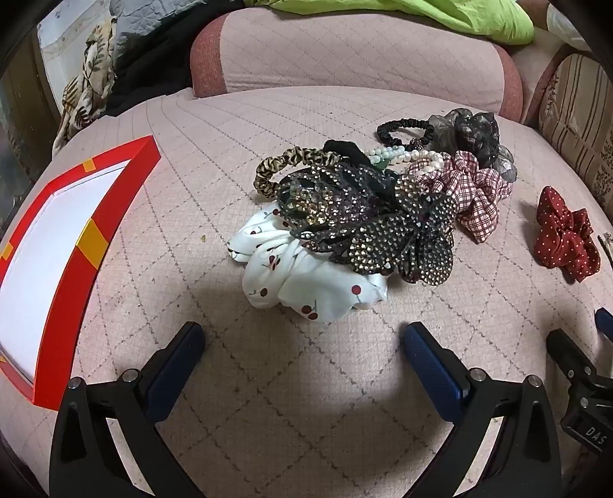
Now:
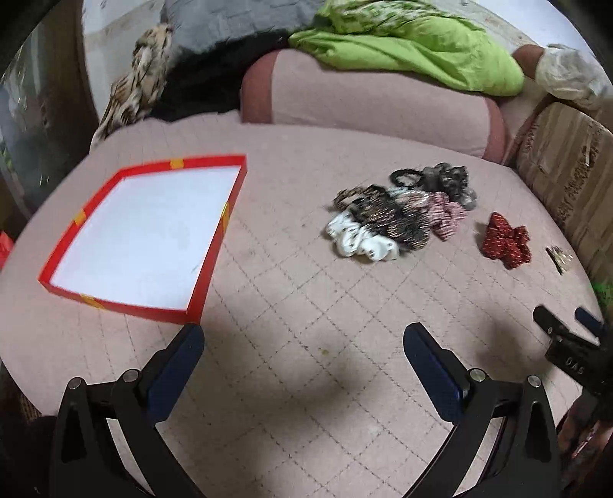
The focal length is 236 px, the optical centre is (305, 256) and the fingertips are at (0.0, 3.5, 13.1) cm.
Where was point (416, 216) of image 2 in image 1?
[424, 194]
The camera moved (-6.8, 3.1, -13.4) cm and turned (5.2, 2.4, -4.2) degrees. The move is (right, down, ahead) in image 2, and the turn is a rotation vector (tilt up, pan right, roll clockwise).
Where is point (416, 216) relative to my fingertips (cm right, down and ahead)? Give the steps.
Match in image 1: (424, 194)
Lens distortion: too large to triangulate
Depth by eye ≈ 23.4 cm
Right of the camera ≈ 12.1 cm
Down from the camera ≈ -4.4 cm
Offset = (right, down, depth) − fingertips = (12.1, -4.4, 23.4) − (0.0, 3.5, 13.1) = (12.1, -7.9, 10.3) cm
Is that point where the fingertips would close? no
